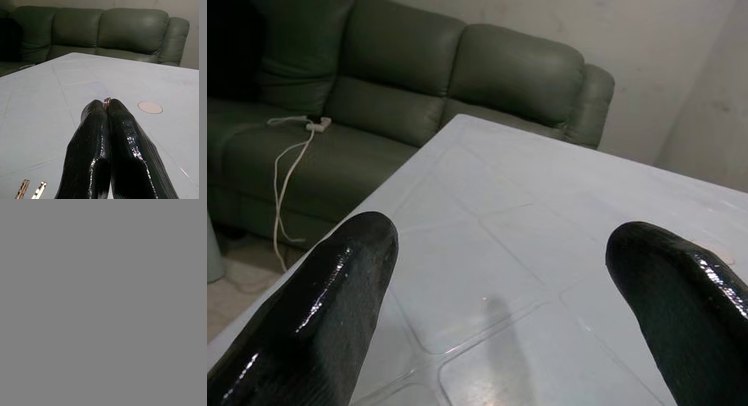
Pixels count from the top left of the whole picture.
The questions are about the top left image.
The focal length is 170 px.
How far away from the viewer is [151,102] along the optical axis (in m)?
0.364

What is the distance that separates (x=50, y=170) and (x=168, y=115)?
0.771ft

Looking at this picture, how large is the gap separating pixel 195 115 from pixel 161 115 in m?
0.069

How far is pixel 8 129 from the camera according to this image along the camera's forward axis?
0.246m

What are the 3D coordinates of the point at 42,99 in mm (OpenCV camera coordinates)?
(-117, 0, 339)

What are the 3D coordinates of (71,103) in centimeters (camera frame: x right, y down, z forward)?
(-5.6, 0.9, 33.1)

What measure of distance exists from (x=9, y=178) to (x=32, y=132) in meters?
0.079

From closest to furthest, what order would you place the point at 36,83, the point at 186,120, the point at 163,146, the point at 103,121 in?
the point at 103,121 → the point at 163,146 → the point at 186,120 → the point at 36,83

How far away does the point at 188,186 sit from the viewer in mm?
189

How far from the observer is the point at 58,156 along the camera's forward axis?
8.19 inches

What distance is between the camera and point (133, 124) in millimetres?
69

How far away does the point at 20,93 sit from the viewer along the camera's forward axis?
354 mm

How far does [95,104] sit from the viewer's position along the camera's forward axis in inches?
3.56

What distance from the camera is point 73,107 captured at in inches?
12.51

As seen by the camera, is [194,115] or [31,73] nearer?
[194,115]

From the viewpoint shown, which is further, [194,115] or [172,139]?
[194,115]

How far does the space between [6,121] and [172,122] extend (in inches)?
11.00
